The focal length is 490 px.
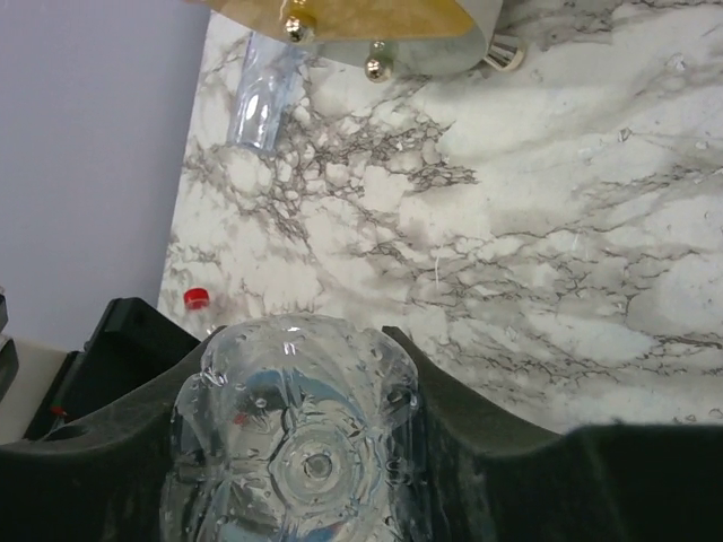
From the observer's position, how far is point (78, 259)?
0.735 m

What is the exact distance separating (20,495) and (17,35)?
796 mm

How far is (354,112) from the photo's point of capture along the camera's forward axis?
0.488m

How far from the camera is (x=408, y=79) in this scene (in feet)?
1.445

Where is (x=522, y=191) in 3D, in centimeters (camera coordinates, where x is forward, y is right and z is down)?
(35.4, 11.3, -5.6)

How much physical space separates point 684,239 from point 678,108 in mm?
76

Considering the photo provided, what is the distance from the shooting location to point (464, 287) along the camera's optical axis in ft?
1.247

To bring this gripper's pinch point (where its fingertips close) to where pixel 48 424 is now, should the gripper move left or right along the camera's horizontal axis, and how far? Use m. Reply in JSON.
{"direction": "left", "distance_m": 0.123}

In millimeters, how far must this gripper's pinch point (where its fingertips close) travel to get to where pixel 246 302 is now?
469

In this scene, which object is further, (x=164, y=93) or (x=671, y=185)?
(x=164, y=93)

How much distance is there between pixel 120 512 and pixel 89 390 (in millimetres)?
185

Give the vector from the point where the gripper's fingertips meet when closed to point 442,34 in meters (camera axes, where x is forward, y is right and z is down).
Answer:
(0.141, 0.063, -0.158)

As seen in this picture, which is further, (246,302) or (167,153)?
(167,153)

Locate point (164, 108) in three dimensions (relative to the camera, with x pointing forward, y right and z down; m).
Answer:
(0.770, -0.318, -0.262)

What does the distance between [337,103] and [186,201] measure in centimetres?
35.0

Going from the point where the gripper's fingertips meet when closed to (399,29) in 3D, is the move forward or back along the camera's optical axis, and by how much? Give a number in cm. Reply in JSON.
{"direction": "forward", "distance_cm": 15.2}

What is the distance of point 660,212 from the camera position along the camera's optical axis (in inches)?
11.47

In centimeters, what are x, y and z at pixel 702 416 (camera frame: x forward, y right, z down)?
(27.0, 18.2, 7.8)

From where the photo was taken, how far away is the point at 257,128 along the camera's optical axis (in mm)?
574

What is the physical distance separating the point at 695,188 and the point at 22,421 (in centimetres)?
35.9

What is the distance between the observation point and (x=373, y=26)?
307mm

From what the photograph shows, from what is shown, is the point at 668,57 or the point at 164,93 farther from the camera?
the point at 164,93

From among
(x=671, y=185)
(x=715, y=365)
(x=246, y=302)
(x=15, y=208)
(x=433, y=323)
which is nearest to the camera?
(x=715, y=365)

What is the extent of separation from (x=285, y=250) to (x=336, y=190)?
9.9cm

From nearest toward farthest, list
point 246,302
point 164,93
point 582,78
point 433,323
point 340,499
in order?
point 340,499 → point 582,78 → point 433,323 → point 246,302 → point 164,93

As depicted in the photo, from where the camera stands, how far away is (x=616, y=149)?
12.26 inches

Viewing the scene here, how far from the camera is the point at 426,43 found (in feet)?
1.043
